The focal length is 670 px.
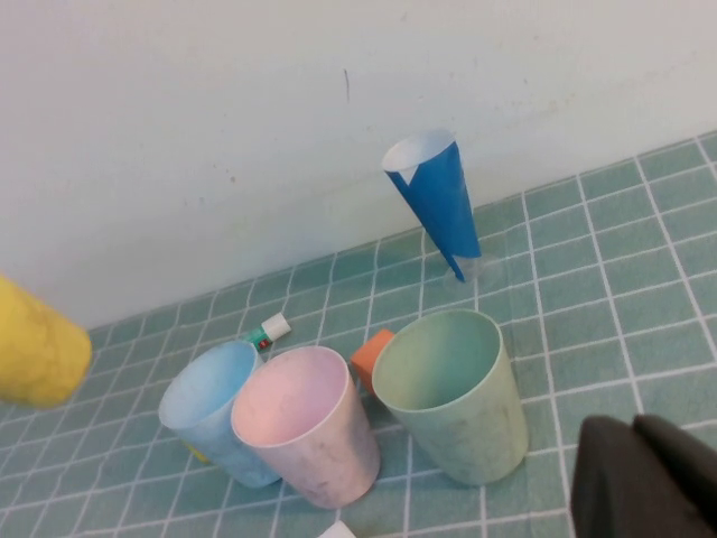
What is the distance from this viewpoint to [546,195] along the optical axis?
57.9 centimetres

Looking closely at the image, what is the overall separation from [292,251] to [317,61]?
19.7 centimetres

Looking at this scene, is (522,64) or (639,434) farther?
(522,64)

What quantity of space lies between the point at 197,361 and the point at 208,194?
0.693 feet

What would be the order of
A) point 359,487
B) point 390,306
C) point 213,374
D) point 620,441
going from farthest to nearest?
1. point 390,306
2. point 213,374
3. point 359,487
4. point 620,441

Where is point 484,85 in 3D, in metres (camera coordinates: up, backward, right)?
(0.155, -0.546, 0.108)

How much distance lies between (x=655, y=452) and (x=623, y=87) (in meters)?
0.50

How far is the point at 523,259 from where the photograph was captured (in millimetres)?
529

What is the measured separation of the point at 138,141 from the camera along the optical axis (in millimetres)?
618

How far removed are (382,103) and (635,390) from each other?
0.30 metres

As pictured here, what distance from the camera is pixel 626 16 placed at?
0.50 m

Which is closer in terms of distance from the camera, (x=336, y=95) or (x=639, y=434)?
(x=639, y=434)

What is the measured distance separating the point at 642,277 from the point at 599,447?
39.5 cm

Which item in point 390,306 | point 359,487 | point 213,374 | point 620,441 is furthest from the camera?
point 390,306

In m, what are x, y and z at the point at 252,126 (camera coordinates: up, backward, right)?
(0.134, -0.593, -0.085)

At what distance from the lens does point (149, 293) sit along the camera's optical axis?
737mm

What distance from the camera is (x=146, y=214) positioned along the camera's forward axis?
0.67 metres

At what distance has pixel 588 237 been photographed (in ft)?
1.69

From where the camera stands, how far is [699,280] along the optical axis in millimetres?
440

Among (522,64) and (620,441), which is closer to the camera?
(620,441)

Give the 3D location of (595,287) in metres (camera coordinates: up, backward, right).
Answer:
(-0.006, -0.474, 0.171)

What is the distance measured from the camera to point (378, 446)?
1.448 ft

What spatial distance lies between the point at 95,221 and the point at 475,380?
0.45 m
